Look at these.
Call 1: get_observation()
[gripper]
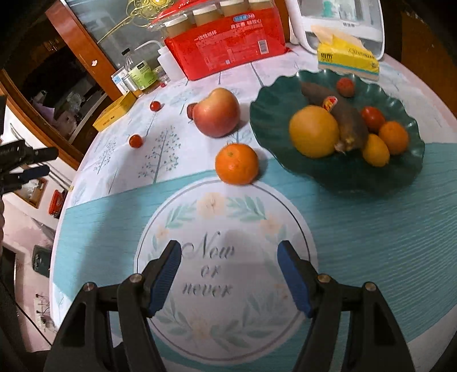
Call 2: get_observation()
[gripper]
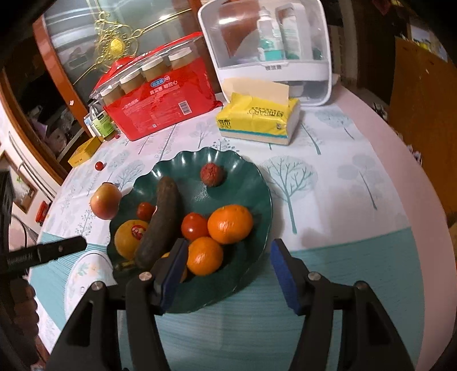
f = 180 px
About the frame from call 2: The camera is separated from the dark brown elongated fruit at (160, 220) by 190 millimeters.
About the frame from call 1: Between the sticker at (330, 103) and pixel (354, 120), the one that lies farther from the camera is the sticker at (330, 103).
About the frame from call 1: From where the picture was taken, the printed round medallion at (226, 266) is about 155 millimeters away.
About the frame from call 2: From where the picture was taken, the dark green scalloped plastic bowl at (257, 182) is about 213 millimeters away.
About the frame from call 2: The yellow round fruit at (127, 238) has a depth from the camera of 178 millimeters.
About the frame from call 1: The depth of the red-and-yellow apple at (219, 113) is 196 millimeters.
